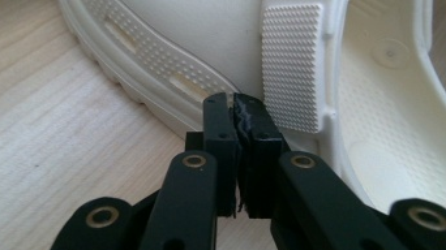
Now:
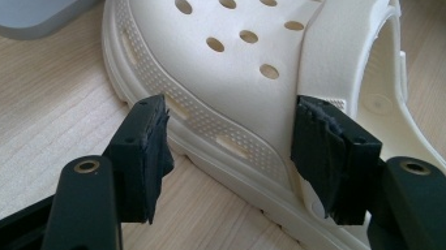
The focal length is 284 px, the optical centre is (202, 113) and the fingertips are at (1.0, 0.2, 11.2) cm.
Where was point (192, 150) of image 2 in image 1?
[147, 96]
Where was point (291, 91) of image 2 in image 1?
[255, 5]
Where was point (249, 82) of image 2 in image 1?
out of view
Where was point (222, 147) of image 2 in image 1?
[178, 90]
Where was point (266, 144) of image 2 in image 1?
[225, 81]
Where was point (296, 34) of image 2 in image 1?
out of view
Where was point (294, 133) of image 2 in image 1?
[259, 63]
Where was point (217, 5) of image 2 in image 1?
out of view
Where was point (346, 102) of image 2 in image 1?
[323, 7]
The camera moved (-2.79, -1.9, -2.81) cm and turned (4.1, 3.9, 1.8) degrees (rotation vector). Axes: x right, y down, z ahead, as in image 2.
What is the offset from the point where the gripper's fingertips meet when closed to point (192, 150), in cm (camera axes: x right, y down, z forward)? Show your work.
Match in image 1: (147, 96)
Lens distortion: small
Corrected for the turn = (147, 96) rotated by (-4.1, -3.9, -1.8) degrees = (127, 118)
Parallax in x = 127 - 192 = -65 px
Pixels from centre = 127 - 202 = -75 px
Depth = (focal length · move right - pixels from centre · move ahead) / parallax = (284 · (-2.79) - (-75) · (-2.81)) / (-65) = (-792.36 - 210.75) / (-65) = -1003.11 / (-65) = 15.4 cm
Right of the camera = (x - centre x) · depth / focal length = (192 - 202) · 15.4 / 284 = -0.5 cm
Down from the camera = (y - centre y) · depth / focal length = (150 - 113) · 15.4 / 284 = 2.0 cm
Offset = (right, down, depth) - fingertips = (-0.5, 2.0, 15.4) - (1.0, 0.2, 11.2) = (-1.5, 1.8, 4.2) cm
Is that point where the fingertips would close? no
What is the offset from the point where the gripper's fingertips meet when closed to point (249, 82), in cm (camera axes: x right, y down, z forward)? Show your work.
Match in image 1: out of view, so can't triangulate
Depth ≈ 12.4 cm
Right of the camera = (x - centre x) · depth / focal length = (249 - 202) · 12.4 / 284 = 2.1 cm
Down from the camera = (y - centre y) · depth / focal length = (82 - 113) · 12.4 / 284 = -1.4 cm
Offset = (right, down, depth) - fingertips = (2.1, -1.4, 12.4) - (1.0, 0.2, 11.2) = (1.1, -1.6, 1.2) cm
Is that point where the fingertips would close? no
